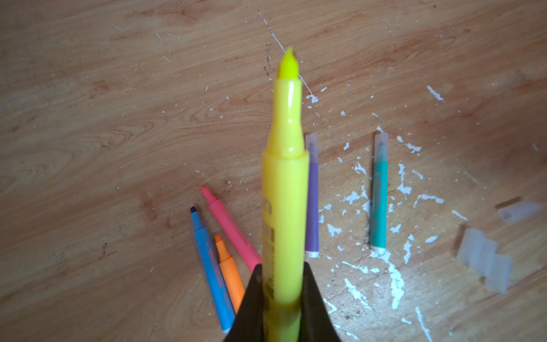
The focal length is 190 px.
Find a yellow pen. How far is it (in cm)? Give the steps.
Position in the image: (285, 157)
Edge pixels: (262, 194), (306, 194)
Span in pixels = 306 - 262 = 44 px
Actual span ≈ 1.4 cm
Distance = focal length × actual span / span in pixels = 190 × 1.4 / 44 = 6.0 cm
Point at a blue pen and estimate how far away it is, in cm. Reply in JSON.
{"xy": [213, 274], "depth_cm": 19.6}
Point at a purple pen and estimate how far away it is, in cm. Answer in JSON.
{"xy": [312, 217], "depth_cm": 21.5}
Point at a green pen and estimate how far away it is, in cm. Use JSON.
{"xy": [379, 208], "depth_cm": 21.9}
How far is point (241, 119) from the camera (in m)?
0.258
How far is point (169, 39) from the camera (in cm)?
29.2
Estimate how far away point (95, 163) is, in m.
0.238
